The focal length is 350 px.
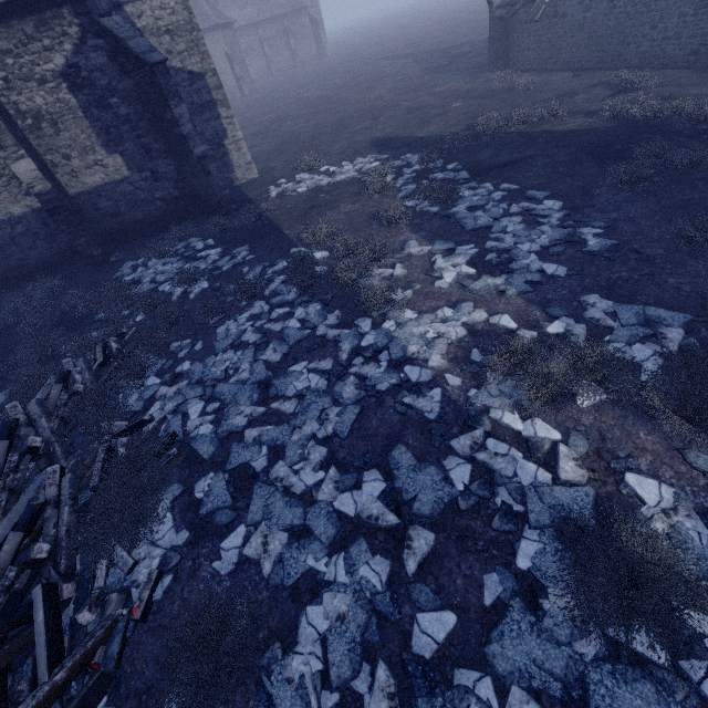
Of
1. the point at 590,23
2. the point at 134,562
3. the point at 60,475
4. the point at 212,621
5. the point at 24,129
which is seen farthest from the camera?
the point at 590,23

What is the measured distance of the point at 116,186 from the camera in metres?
13.1

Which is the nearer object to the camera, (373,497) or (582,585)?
(582,585)

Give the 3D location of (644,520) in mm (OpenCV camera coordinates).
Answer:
(2985, 1711, 3639)

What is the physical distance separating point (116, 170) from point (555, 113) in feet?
53.3

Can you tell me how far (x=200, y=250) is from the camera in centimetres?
1203

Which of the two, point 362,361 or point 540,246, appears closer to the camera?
point 362,361

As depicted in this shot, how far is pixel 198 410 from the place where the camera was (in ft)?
21.0

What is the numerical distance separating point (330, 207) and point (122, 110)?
7.79m

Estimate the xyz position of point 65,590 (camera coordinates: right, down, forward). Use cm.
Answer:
(-357, 293, 439)

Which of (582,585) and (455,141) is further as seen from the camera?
(455,141)

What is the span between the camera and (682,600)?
2951 mm

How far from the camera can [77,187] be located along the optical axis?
12688 mm

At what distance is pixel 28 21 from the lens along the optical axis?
1018 centimetres

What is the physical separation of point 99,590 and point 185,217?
13786 millimetres

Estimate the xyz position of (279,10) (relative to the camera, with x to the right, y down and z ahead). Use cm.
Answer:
(-1148, -5279, 5441)

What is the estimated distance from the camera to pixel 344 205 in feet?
38.9

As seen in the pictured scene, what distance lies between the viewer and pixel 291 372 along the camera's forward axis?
6516 millimetres

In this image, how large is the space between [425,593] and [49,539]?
5209 millimetres

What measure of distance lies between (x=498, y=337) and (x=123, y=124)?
1434cm

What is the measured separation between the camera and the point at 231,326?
26.5 feet

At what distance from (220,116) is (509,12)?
16.8 meters

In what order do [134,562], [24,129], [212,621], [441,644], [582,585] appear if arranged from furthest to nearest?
[24,129] > [134,562] > [212,621] > [441,644] > [582,585]
